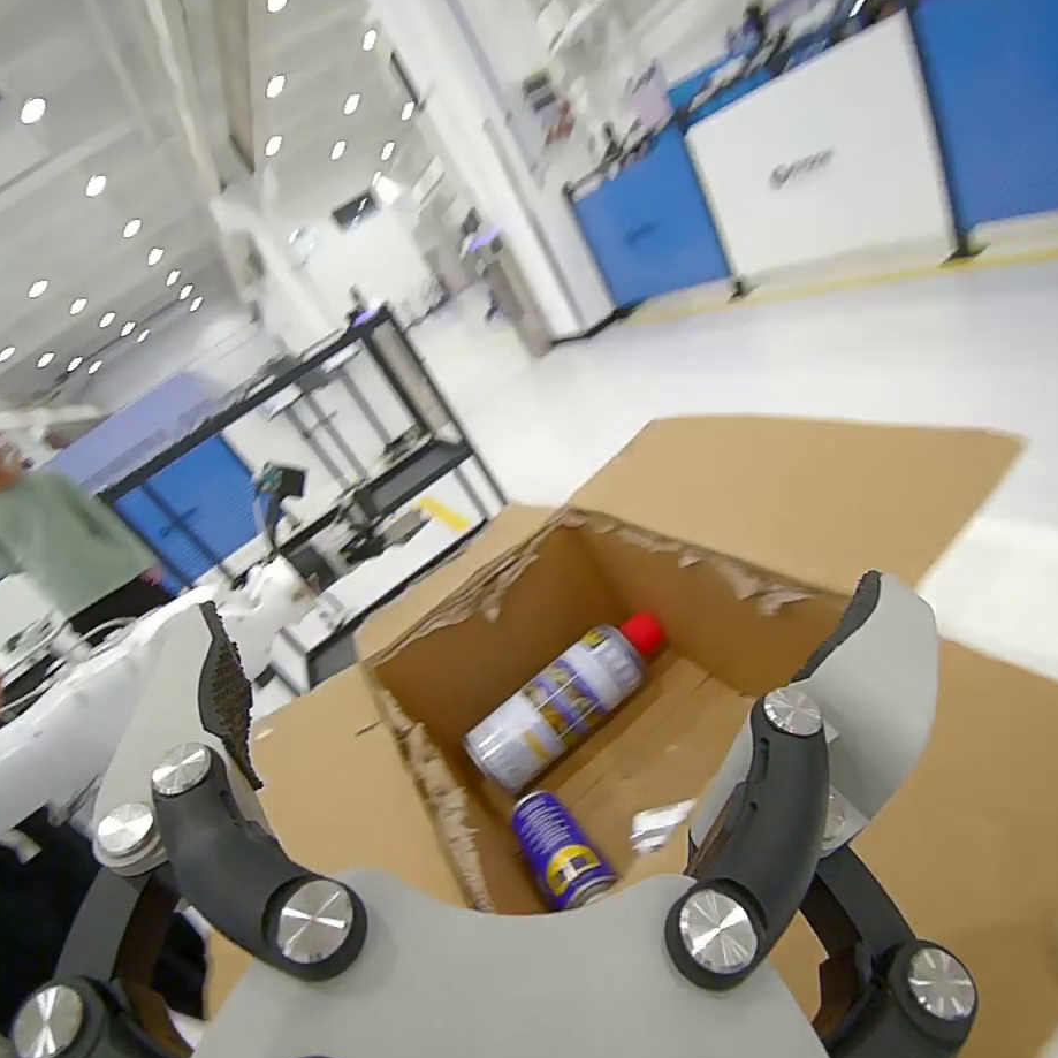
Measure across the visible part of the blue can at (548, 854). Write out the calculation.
Physical size: about 4.4 cm
Endpoints: (529, 869), (583, 829)
Size in the image = sqrt((583 - 529)^2 + (869 - 829)^2) = 67 px
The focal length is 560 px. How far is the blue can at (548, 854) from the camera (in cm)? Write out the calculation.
Distance from the camera = focal length * physical size / size in the image = 560 * 4.4 / 67 = 36.8 cm
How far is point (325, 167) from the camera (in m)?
5.235
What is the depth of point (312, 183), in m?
5.251
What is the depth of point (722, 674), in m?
0.461
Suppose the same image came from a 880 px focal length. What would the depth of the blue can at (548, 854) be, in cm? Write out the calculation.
Distance from the camera = focal length * physical size / size in the image = 880 * 4.4 / 67 = 57.8 cm
